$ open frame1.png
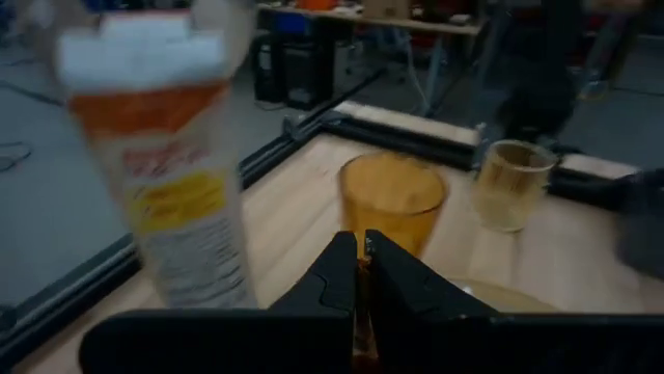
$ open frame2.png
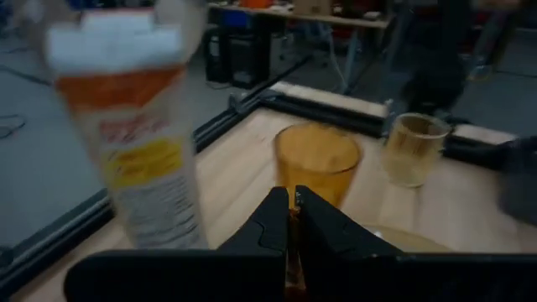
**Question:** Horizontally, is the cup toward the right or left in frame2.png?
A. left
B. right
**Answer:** B

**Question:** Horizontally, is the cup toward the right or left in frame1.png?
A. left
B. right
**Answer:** B

